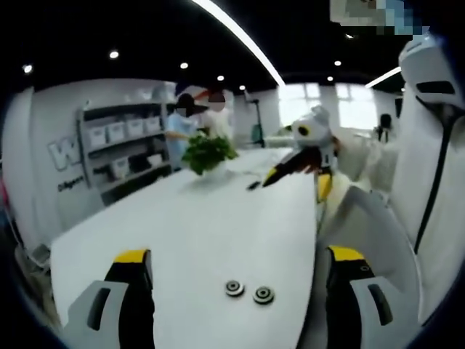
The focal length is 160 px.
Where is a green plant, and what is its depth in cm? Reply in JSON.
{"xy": [207, 153], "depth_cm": 90.2}
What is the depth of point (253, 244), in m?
0.424
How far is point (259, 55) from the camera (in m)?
2.351
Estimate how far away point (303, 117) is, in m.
0.270
